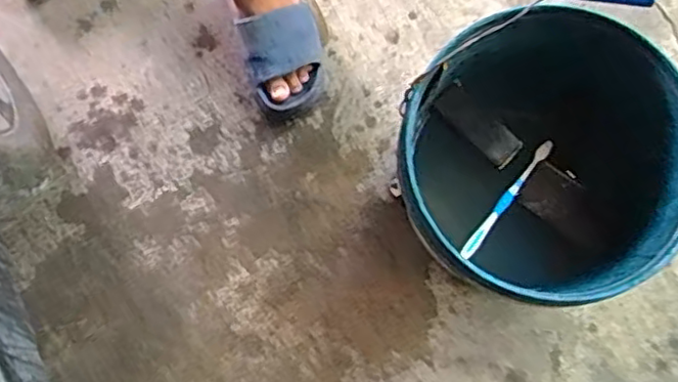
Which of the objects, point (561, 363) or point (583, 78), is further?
point (561, 363)

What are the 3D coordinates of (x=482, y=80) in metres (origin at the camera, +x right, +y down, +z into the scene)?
(0.189, -0.147, 0.871)

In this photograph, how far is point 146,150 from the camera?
3.393ft

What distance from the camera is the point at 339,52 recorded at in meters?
1.051

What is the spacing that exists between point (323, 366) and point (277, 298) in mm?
116

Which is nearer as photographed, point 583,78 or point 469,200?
point 583,78

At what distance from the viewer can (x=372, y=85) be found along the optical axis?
3.422 ft

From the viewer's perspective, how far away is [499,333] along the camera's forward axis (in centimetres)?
97.2

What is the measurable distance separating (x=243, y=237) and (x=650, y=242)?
55.4cm

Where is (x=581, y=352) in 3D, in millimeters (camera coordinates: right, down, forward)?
(345, 228, 970)

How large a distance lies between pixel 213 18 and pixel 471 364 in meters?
0.666

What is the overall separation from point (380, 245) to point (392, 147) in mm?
150

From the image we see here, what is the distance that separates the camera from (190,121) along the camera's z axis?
1037mm

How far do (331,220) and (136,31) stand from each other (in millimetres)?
450

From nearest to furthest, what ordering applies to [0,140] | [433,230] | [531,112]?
[433,230] < [0,140] < [531,112]

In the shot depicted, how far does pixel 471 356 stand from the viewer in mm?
971

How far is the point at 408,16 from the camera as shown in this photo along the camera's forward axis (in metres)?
1.055

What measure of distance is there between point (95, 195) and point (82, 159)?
0.063m

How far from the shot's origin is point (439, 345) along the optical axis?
972 millimetres

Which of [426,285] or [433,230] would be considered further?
[426,285]

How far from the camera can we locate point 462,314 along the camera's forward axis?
977 millimetres

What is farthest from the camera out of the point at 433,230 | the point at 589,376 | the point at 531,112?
the point at 589,376

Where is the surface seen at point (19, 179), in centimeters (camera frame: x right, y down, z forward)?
(-35.3, -1.3, 73.5)
